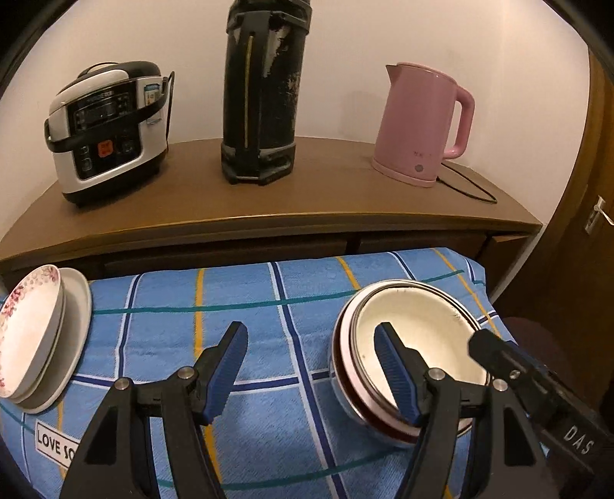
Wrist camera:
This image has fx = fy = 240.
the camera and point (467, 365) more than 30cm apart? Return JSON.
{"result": false}
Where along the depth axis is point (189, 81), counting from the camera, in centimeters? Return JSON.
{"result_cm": 37.9}
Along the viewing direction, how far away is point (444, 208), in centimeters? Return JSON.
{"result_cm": 34.0}
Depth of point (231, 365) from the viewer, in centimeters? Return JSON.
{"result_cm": 9.2}
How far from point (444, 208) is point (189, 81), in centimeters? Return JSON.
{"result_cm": 61.3}
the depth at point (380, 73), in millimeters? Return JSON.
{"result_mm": 466}
